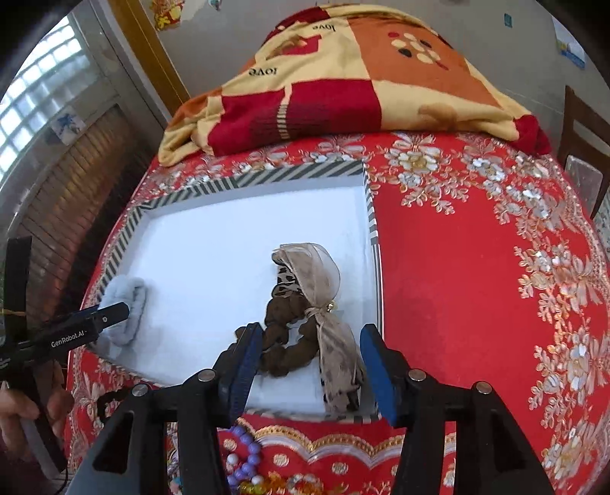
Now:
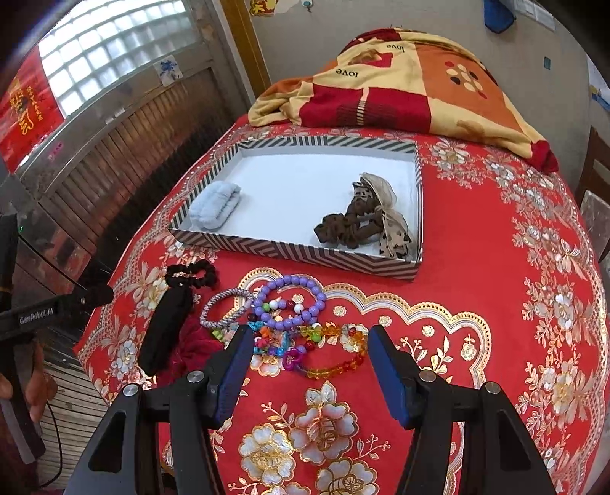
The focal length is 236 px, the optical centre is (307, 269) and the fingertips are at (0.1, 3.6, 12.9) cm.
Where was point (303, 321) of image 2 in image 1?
[240, 478]
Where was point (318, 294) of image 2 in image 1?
[249, 446]
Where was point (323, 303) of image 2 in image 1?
[258, 456]
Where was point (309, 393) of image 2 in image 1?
out of view
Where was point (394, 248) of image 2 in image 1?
[338, 395]
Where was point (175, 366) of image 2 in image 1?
out of view
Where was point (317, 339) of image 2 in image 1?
[261, 493]
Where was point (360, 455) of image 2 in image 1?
out of view
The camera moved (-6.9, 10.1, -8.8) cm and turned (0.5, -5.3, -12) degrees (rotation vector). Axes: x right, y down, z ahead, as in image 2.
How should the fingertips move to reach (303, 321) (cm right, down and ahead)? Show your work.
In image 1: (240, 478)
Lens distortion: too large to triangulate
Depth: about 21.3 cm
Right of the camera = (x - centre x) * depth / focal length = (303 - 307) * 21.3 / 236 = -0.4 cm
Down from the camera = (y - centre y) * depth / focal length = (321 - 269) * 21.3 / 236 = 4.7 cm
Offset = (right, down, depth) - fingertips = (-0.4, 4.7, 21.3) - (0.1, 3.6, 12.9) = (-0.5, 1.1, 8.4) cm
Between the fingers? no
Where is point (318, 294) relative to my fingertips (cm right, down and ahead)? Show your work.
In image 1: (249, 446)
Lens distortion: too large to triangulate
Depth: about 22.9 cm
Right of the camera = (x - centre x) * depth / focal length = (318 - 307) * 22.9 / 236 = 1.1 cm
Down from the camera = (y - centre y) * depth / focal length = (294 - 269) * 22.9 / 236 = 2.4 cm
Offset = (right, down, depth) - fingertips = (1.1, 2.4, 22.9) - (0.1, 3.6, 12.9) = (1.0, -1.2, 10.0) cm
Between the fingers? no
